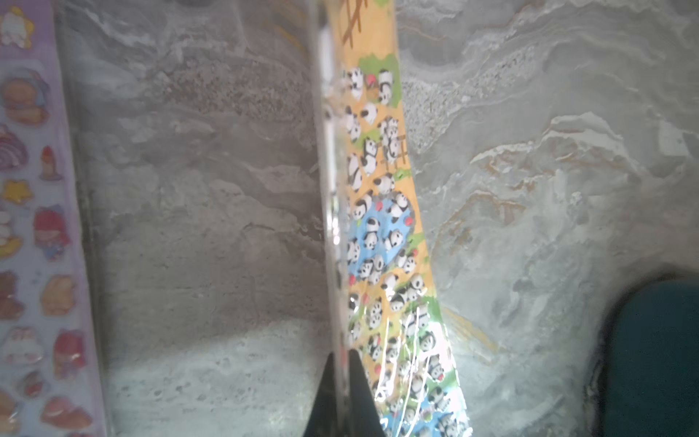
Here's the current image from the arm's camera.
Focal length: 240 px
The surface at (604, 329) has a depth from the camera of 0.160 m.
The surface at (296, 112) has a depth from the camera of 0.108 m.
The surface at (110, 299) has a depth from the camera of 0.098 m.
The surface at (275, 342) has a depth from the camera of 0.113 m.
